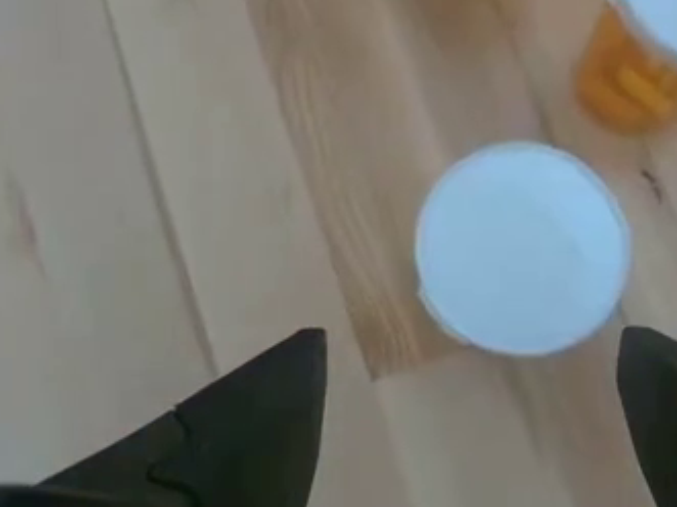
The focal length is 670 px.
> What's the distance from my viewpoint to the spot at (x=592, y=29)? A rough figure will do.
198 mm
> What's the distance from my viewpoint to the spot at (x=189, y=9)? A rough figure will do.
223 mm
> What's the distance from my viewpoint to the spot at (x=46, y=236)? A rough figure will do.
222 mm
> What's the distance from my viewpoint to the spot at (x=354, y=350)? A rough figure will do.
204 mm
